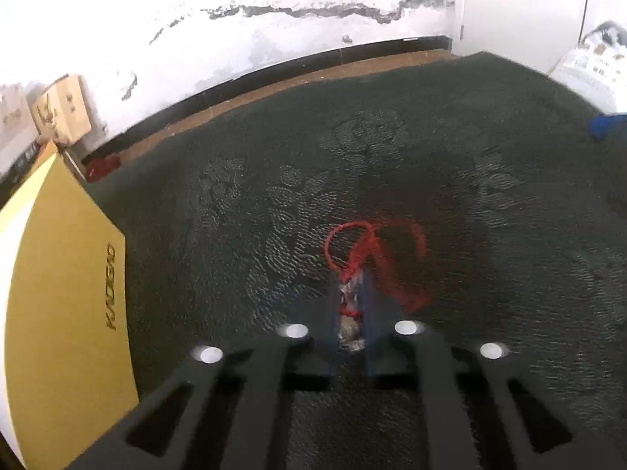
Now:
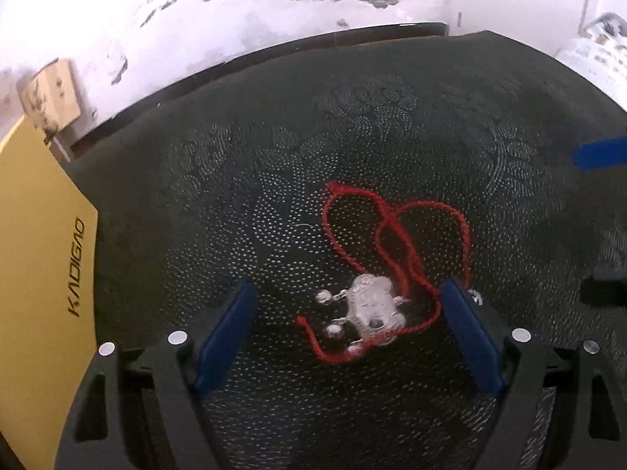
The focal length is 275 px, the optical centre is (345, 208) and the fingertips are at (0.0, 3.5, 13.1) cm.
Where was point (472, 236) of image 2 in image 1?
[449, 266]
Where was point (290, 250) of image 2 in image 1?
[296, 276]
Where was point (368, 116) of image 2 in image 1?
[364, 155]
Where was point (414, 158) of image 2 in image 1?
[404, 194]
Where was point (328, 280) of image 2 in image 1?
[328, 302]
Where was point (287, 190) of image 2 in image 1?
[293, 225]
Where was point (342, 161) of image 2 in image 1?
[339, 199]
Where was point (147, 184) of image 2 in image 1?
[168, 216]
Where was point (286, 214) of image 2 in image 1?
[292, 246]
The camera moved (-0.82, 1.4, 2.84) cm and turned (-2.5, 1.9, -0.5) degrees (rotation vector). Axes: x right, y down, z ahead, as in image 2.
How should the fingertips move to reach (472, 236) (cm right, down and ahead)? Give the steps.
In image 1: (449, 266)
Lens distortion: small
With the camera's turn undone = (449, 266) rotated by (2.5, -1.9, 0.5) degrees = (437, 254)
Disparity in x = 437 − 472 = -35 px
Pixels from centre = 437 − 345 = 92 px
Depth = (focal length × move right − pixels from centre × move ahead) / disparity = (275 × (-0.82) − 92 × 2.84) / (-35) = (-225.5 − 261.28) / (-35) = -486.78 / (-35) = 13.9 cm
Right of the camera ≈ 7.0 cm
Down from the camera ≈ 1.5 cm
From the fingertips = (right, down, depth) − fingertips = (7.0, 1.5, 13.9) − (0.0, 3.5, 13.1) = (7.0, -2.0, 0.8) cm
Between the fingers? no
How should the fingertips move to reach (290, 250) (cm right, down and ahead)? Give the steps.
In image 1: (296, 276)
Lens distortion: too large to triangulate
Depth by eye ≈ 13.7 cm
Right of the camera = (x − centre x) × depth / focal length = (290 − 345) × 13.7 / 275 = -2.7 cm
Down from the camera = (y − centre y) × depth / focal length = (250 − 208) × 13.7 / 275 = 2.1 cm
From the fingertips = (right, down, depth) − fingertips = (-2.7, 2.1, 13.7) − (0.0, 3.5, 13.1) = (-2.7, -1.4, 0.6) cm
Between the fingers? maybe
